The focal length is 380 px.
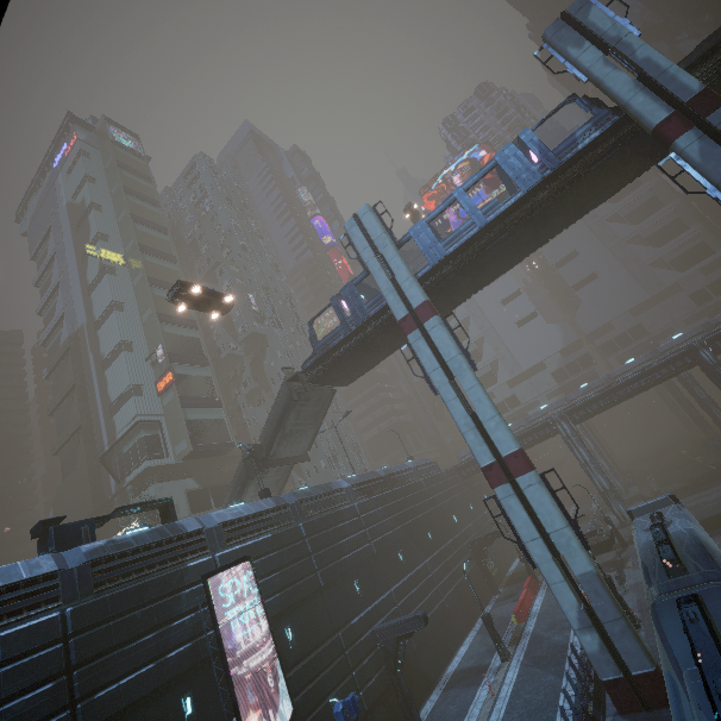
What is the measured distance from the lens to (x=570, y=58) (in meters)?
18.6

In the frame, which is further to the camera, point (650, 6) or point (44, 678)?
point (650, 6)

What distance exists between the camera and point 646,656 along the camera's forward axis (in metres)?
14.7

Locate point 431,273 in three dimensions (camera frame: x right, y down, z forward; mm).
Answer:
(4157, -5156, 22461)

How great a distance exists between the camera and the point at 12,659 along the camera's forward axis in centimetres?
1148

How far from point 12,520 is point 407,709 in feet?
279

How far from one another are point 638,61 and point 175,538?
29.9m

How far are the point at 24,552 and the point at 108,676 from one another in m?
81.9

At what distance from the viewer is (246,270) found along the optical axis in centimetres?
6451

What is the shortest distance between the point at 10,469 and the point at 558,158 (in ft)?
340

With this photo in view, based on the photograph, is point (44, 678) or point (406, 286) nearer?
point (44, 678)

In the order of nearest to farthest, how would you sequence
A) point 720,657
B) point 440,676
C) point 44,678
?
1. point 720,657
2. point 44,678
3. point 440,676

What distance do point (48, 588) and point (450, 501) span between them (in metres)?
34.3

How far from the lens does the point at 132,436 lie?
4139 centimetres

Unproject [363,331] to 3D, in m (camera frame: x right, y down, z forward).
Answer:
(0.18, -1.91, 24.80)

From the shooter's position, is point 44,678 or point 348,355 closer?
point 44,678

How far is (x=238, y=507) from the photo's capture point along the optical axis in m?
21.5

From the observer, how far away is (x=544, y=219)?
21123mm

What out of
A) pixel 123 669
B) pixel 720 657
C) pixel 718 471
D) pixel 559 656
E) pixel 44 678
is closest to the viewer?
pixel 720 657

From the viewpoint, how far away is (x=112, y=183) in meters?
56.7

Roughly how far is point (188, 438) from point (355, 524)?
2241cm

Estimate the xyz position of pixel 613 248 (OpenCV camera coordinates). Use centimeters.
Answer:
(4893, -2180, 7432)

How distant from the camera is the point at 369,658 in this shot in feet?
69.9
